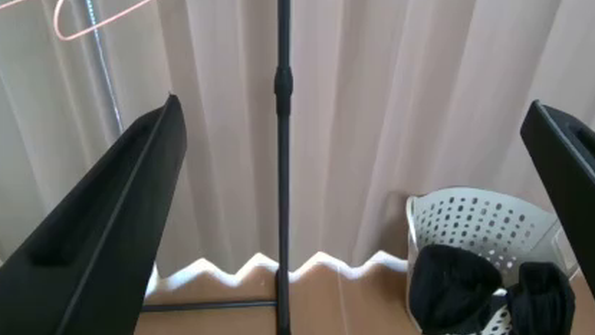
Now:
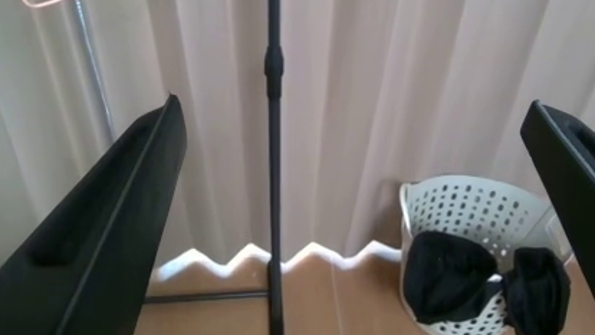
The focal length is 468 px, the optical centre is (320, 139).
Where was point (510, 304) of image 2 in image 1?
[515, 317]
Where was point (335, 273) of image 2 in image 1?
[342, 283]
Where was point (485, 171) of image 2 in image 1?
[491, 184]
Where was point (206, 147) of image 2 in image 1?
[216, 159]
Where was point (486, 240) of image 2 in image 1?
[492, 252]
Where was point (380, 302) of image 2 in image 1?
[386, 313]
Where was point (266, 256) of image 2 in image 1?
[274, 265]
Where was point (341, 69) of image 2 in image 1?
[349, 84]
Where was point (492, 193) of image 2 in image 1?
[498, 205]
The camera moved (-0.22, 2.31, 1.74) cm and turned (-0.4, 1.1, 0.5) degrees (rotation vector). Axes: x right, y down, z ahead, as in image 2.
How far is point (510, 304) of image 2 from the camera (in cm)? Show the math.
Same point in image 1: (515, 317)
Lens distortion: small
Without the rotation = (515, 317) rotated by (0.4, -1.1, -0.5) degrees = (506, 310)
Parallax in y = 310 - 304 = 6 px, too small to triangulate
Estimated depth ≈ 105.2 cm
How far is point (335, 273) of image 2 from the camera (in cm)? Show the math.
Same point in image 1: (342, 283)
Lens distortion: small
Without the rotation = (342, 283) rotated by (0.4, -1.1, -0.5) degrees = (334, 279)
Parallax in y = 279 - 273 = 6 px, too small to triangulate
Estimated depth ≈ 145.4 cm
